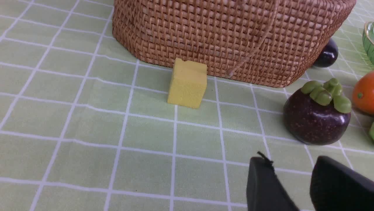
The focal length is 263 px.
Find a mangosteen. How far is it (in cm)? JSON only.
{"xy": [317, 117], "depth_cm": 25.9}
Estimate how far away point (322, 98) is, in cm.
25.6
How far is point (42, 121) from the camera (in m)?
0.233
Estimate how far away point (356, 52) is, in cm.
53.5
